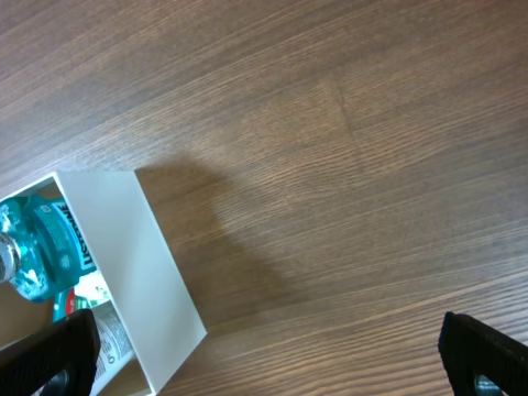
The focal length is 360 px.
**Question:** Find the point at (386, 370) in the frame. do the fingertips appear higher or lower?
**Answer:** higher

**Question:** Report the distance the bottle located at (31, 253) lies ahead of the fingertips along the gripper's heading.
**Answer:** approximately 4.9 in

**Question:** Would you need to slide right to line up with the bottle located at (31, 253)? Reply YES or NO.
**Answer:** NO

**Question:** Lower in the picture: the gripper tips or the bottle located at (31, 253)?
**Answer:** the gripper tips

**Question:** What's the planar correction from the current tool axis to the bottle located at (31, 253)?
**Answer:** 6.5 in left / 2.4 in down

